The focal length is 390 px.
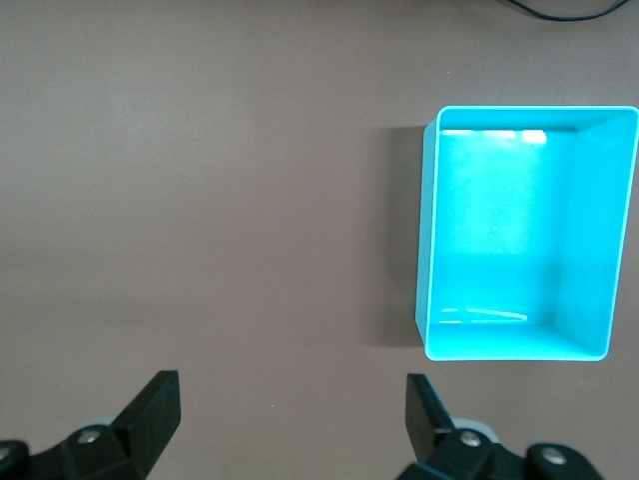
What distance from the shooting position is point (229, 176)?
1.861ft

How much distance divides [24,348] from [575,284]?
853 mm

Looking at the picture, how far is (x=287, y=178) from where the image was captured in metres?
0.57

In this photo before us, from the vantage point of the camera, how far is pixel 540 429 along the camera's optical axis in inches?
24.82

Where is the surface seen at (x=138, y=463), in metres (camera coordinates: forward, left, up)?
(0.116, 0.056, -0.067)

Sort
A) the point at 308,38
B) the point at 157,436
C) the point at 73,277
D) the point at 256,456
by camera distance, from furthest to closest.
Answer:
the point at 256,456 → the point at 73,277 → the point at 308,38 → the point at 157,436

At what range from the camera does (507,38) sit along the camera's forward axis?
1.746 feet

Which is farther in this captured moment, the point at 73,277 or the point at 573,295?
the point at 73,277

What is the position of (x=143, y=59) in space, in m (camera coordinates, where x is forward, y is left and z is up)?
(0.541, 0.252, 0.257)

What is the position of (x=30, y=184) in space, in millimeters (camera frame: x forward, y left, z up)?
(572, 435, 85)

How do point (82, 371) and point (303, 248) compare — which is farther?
point (82, 371)

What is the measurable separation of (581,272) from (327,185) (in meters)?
0.38

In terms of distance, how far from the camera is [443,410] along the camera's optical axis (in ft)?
0.39

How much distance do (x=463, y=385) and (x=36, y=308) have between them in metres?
0.69

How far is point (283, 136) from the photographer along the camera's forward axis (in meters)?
0.56

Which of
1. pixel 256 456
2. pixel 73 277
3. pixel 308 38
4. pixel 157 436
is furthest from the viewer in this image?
pixel 256 456

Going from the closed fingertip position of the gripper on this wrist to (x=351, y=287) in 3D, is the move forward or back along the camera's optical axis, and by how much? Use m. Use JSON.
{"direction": "forward", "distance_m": 0.430}

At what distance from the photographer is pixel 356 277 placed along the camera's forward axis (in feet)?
1.94

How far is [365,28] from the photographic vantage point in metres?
0.53

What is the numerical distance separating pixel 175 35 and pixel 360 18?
0.26 meters

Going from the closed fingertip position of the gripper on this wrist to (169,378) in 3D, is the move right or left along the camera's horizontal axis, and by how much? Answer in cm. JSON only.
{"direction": "left", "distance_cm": 4.5}

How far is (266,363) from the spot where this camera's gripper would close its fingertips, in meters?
0.48

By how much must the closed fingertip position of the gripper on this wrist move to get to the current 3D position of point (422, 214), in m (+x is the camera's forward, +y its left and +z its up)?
(0.384, -0.154, 0.098)

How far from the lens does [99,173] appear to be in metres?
0.57

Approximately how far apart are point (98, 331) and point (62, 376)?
0.10 m

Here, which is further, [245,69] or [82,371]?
[82,371]

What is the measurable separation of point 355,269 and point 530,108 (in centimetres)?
31.0
